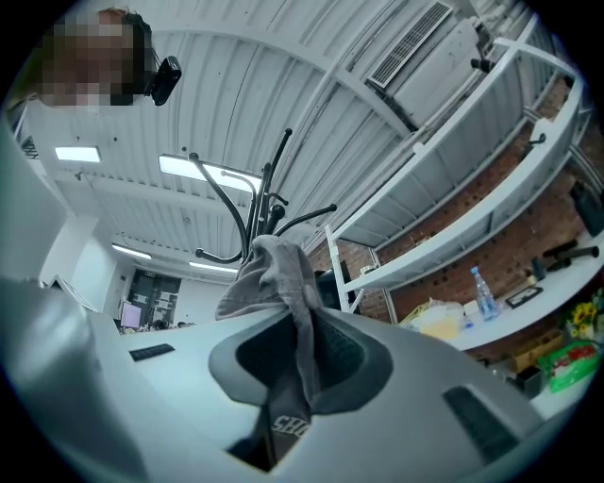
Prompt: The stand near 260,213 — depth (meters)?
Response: 0.323 m

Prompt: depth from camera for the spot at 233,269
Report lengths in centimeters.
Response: 306.9 cm

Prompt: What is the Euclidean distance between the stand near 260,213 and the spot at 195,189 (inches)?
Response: 82.0 in

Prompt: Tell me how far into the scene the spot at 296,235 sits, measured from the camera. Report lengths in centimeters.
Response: 282.8 cm

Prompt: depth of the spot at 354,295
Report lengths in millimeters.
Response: 1015 mm

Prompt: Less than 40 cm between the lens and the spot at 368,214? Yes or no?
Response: no

